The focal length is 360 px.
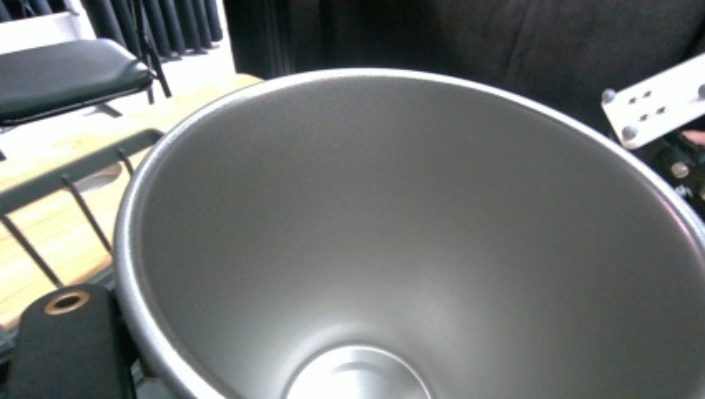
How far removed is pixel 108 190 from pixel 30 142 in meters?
1.541

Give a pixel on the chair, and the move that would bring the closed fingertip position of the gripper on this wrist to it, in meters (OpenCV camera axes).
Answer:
(67, 75), offset (-0.711, -0.313, 0.767)

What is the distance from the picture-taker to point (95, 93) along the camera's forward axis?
0.863m

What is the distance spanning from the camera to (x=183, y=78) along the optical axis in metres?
1.882

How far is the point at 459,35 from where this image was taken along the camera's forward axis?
1112 mm

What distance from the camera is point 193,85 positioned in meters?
1.816

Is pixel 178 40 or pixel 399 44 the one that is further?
pixel 178 40

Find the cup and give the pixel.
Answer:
[399, 241]

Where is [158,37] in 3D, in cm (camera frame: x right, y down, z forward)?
(-105.8, -88.8, 195.5)

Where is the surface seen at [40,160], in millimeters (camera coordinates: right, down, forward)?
(-298, -38, 342)

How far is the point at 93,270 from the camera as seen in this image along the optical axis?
0.818 feet

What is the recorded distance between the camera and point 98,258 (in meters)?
0.257

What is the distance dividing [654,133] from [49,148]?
19.27 inches

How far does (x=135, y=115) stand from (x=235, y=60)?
100.5cm

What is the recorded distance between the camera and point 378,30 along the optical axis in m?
1.282

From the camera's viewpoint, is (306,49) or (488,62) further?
(306,49)

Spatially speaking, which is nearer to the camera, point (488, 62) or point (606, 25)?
point (606, 25)

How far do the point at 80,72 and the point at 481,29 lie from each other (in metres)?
1.092

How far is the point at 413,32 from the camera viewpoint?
1.206 meters
